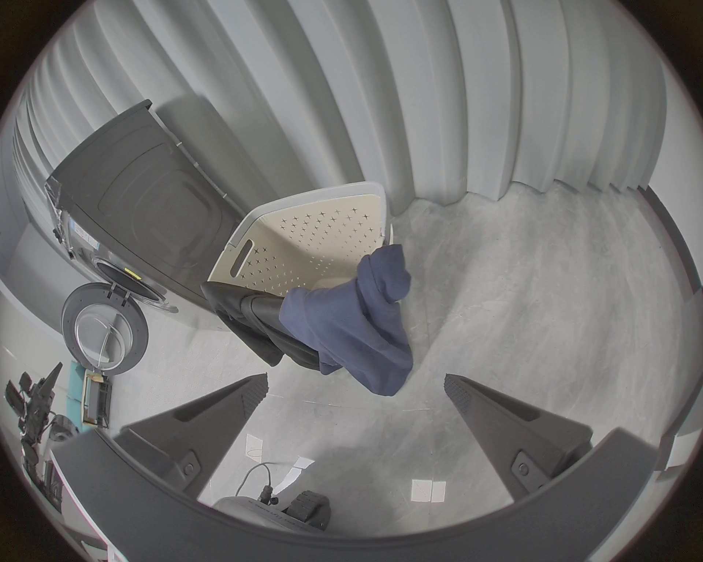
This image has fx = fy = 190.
**Question:** i need the depth for the point at (x=197, y=179)
(1) 0.48 meters (2) 0.79 meters (3) 1.30 meters
**Answer:** (1) 0.48 meters

**Question:** How far off is the point at (x=439, y=357) from whoever took this picture?
(1) 1.61 meters (2) 0.68 meters (3) 0.44 meters (4) 1.05 meters
**Answer:** (3) 0.44 meters

**Question:** How far does the camera sit from the point at (x=361, y=204)?
(1) 0.37 meters (2) 0.21 meters
**Answer:** (1) 0.37 meters

